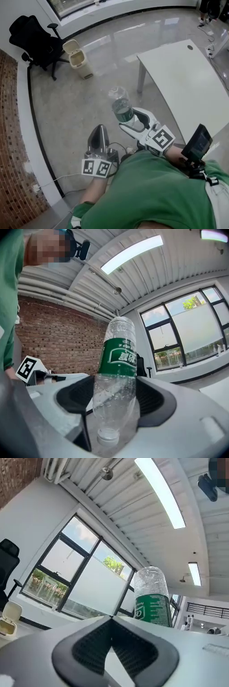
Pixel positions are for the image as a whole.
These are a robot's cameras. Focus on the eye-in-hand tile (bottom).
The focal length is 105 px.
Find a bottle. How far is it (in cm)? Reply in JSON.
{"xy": [152, 595], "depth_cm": 16.3}
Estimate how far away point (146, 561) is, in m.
3.45
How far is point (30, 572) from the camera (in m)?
1.59
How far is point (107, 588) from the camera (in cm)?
297.1
